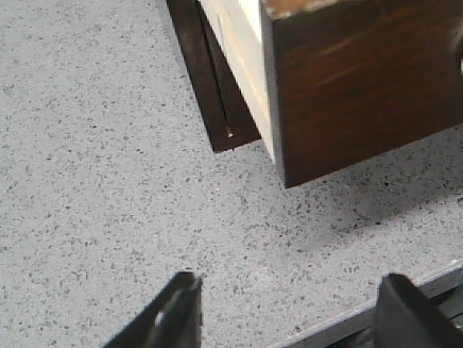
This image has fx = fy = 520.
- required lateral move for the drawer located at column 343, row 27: Right.
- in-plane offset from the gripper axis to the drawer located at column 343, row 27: Right: 1.3 centimetres; up: 5.8 centimetres.
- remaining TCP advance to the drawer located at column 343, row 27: 2.4 centimetres.
